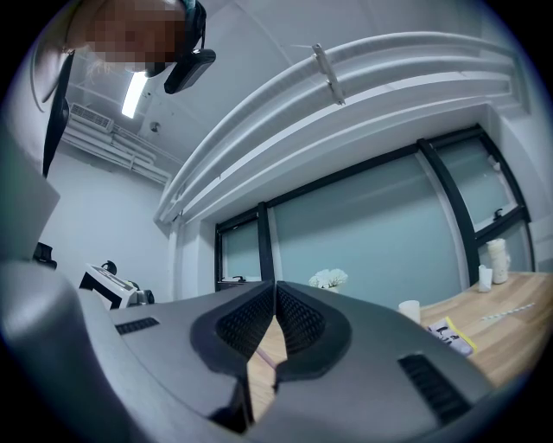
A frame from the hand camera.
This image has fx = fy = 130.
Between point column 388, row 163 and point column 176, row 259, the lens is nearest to point column 388, row 163.
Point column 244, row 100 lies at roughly 0.64 m from the camera.
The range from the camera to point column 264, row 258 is 1.22 m.
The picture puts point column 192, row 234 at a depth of 1.76 m.
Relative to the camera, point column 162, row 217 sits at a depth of 1.88 m.
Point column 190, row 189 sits 1.33 m from the camera.
